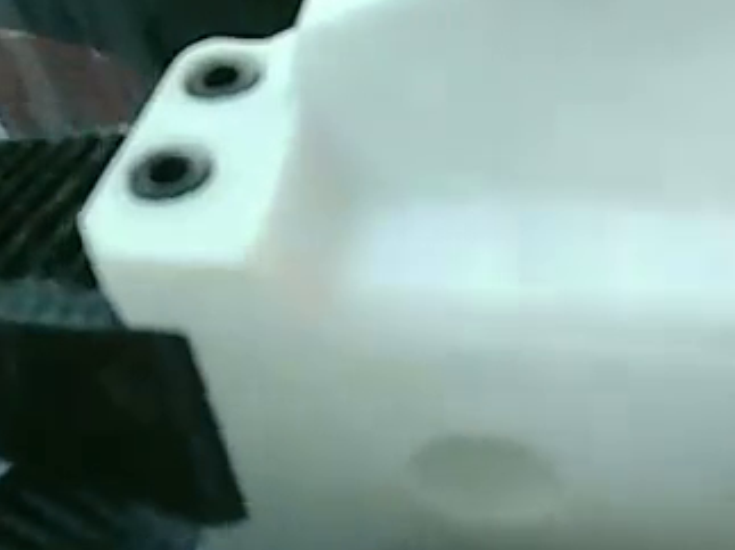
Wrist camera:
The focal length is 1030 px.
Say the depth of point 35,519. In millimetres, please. approx. 97 mm
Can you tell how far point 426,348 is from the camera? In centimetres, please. approx. 8.1 cm
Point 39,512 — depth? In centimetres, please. approx. 9.7 cm
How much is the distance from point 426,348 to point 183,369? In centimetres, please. approx. 1.9 cm
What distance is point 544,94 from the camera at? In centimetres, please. approx. 8.0 cm
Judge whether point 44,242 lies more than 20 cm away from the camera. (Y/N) N
